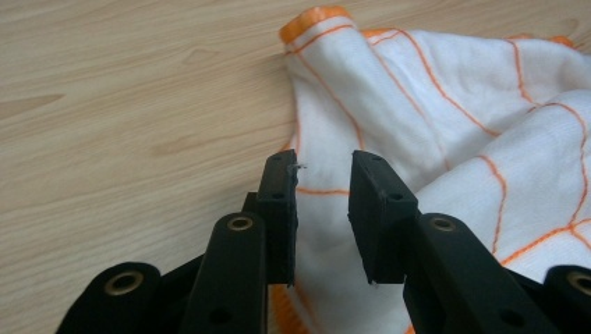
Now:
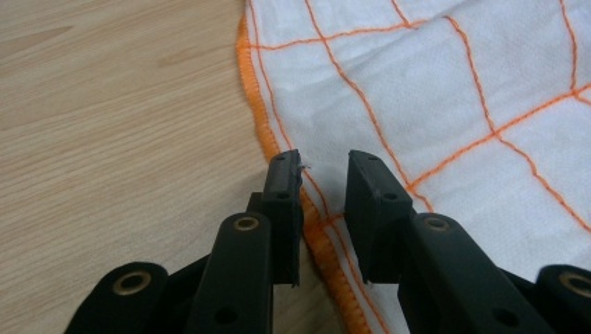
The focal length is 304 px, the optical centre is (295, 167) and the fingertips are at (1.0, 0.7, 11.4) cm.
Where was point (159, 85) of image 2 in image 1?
[151, 179]
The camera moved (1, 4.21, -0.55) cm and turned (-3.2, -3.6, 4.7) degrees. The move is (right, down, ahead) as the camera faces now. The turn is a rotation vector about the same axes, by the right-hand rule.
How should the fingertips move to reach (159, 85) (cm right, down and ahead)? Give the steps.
In image 1: (151, 179)
Lens distortion: small
Corrected for the turn = (151, 179) rotated by (3.2, 3.6, -4.7) degrees = (175, 173)
Disparity in y = 173 − 85 = 88 px
Pixels from centre = 173 − 167 = 6 px
Depth = (focal length × move down − pixels from centre × move ahead) ÷ disparity = (304 × 4.21 − 6 × (-0.55)) ÷ 88 = (1279.84 − (-3.3)) ÷ 88 = 1283.14 ÷ 88 = 14.6 cm
Right of the camera = (x − centre x) × depth ÷ focal length = (159 − 295) × 14.6 ÷ 304 = -6.5 cm
Down from the camera = (y − centre y) × depth ÷ focal length = (85 − 167) × 14.6 ÷ 304 = -3.9 cm
Offset = (right, down, depth) − fingertips = (-6.5, -3.9, 14.6) − (1.0, 0.7, 11.4) = (-7.5, -4.6, 3.2) cm
Between the fingers? no
